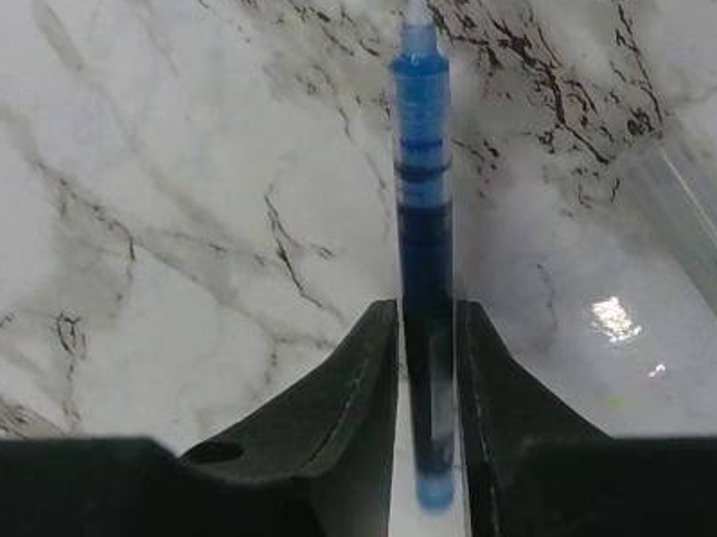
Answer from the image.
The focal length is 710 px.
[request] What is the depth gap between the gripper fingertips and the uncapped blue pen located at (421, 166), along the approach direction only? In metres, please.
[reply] 0.012
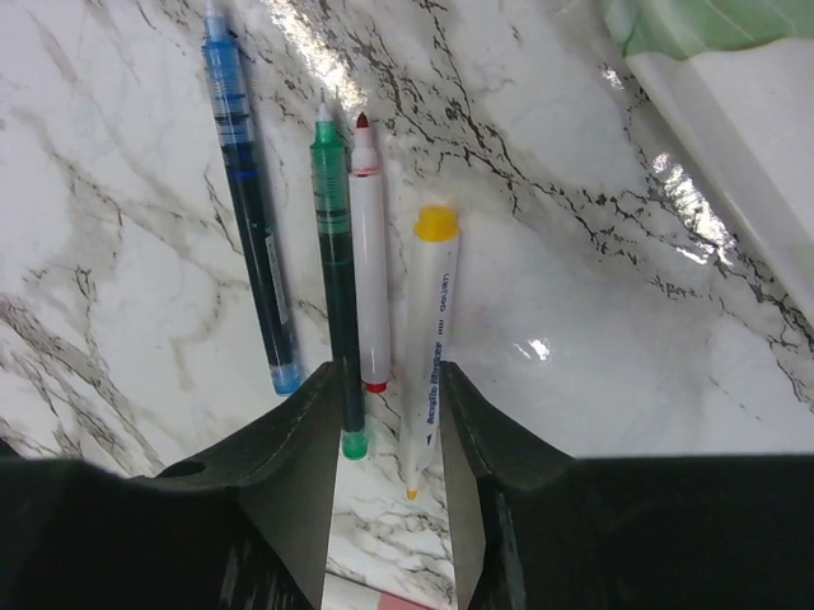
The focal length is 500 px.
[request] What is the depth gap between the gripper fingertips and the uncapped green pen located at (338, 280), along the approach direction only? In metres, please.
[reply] 0.021
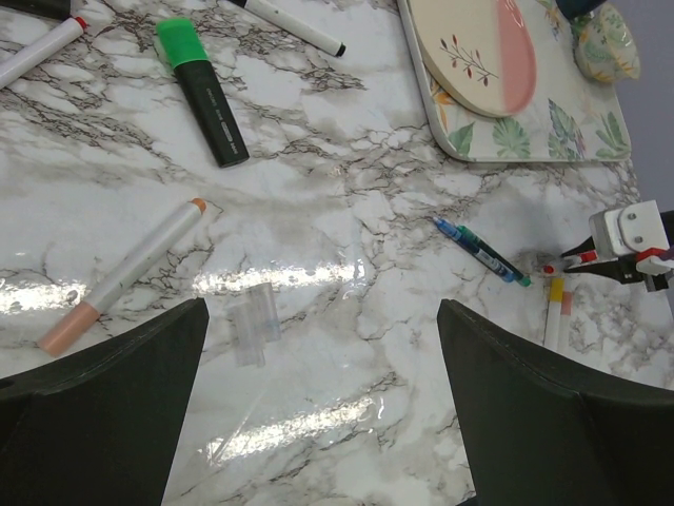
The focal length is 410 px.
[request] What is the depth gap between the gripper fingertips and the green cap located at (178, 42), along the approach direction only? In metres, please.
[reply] 0.211
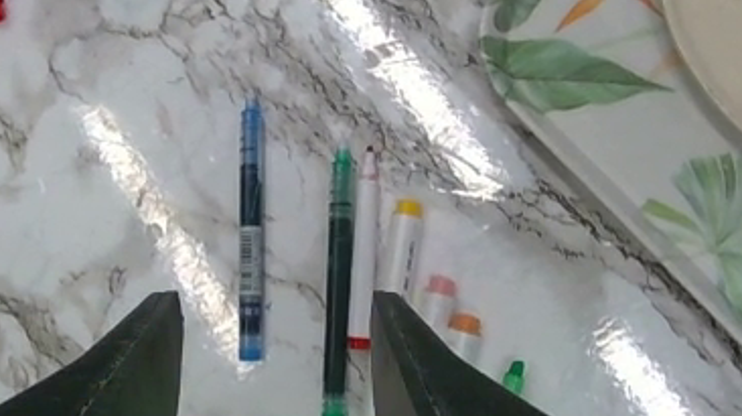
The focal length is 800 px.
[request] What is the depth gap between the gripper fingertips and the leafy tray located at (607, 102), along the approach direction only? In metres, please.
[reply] 0.157
